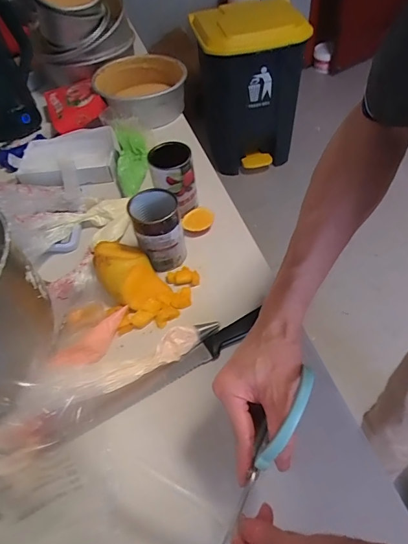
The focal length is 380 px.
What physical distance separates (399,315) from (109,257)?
60.41 inches

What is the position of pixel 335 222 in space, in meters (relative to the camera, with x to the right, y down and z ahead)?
(0.129, -0.048, 0.369)

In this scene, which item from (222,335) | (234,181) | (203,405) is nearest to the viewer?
(203,405)

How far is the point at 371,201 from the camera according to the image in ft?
1.292

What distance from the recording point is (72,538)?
1.262 ft

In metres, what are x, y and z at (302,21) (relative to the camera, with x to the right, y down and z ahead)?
(0.436, -1.110, 1.690)

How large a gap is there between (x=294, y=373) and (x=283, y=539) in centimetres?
12.6

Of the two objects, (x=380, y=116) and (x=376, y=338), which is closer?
(x=380, y=116)

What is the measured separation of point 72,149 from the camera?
798 millimetres

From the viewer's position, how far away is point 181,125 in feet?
3.031

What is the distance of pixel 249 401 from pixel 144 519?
18.2 cm

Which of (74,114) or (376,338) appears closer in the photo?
(74,114)

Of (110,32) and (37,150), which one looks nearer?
(37,150)

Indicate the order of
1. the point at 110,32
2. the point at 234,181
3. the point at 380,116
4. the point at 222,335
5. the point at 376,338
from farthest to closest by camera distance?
the point at 234,181 → the point at 376,338 → the point at 110,32 → the point at 222,335 → the point at 380,116

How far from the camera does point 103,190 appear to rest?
2.533 feet

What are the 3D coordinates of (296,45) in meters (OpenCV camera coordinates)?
(0.402, -0.987, 1.654)

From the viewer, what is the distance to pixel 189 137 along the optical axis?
966mm

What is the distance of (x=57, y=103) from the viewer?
0.893m

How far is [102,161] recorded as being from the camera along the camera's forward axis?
78.4 cm

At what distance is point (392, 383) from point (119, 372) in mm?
539

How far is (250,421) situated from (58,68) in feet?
3.273

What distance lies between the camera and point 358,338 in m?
1.675

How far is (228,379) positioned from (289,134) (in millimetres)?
1932
